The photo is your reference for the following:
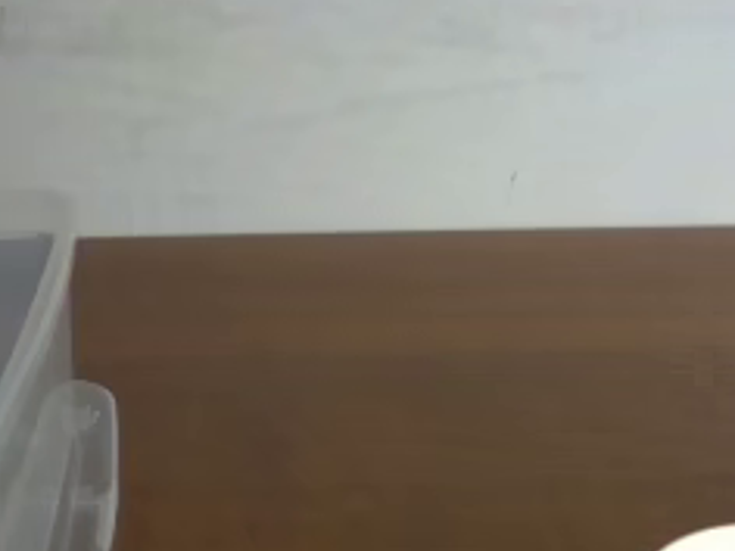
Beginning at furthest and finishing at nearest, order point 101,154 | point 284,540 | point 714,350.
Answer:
point 101,154 > point 714,350 > point 284,540

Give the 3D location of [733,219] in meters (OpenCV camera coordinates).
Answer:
(0.222, -0.032, 0.659)

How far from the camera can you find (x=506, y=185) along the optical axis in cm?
63.3

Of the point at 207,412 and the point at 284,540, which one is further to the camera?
the point at 207,412

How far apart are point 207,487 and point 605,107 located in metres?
0.351

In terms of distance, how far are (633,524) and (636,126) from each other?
0.306m

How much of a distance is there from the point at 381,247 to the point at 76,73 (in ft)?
0.668

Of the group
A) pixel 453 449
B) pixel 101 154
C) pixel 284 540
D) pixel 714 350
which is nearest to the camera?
pixel 284 540

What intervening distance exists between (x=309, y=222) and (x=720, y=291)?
236mm

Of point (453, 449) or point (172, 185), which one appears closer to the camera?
point (453, 449)

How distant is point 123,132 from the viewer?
1.952ft

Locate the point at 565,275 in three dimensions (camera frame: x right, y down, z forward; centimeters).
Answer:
(10.8, 0.1, 58.4)

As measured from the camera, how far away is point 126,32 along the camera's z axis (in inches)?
22.50

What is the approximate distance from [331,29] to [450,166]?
108mm

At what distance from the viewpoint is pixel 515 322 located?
0.531 m

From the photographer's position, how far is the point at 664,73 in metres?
0.614

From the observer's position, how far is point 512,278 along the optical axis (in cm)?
57.8

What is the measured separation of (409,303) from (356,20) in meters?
0.164

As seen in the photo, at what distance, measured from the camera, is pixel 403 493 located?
39.6 centimetres

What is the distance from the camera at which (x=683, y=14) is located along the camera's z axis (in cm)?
60.1

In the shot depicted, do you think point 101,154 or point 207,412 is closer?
point 207,412

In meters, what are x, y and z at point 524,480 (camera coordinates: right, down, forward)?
(0.062, 0.082, 0.408)

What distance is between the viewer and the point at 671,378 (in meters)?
0.485
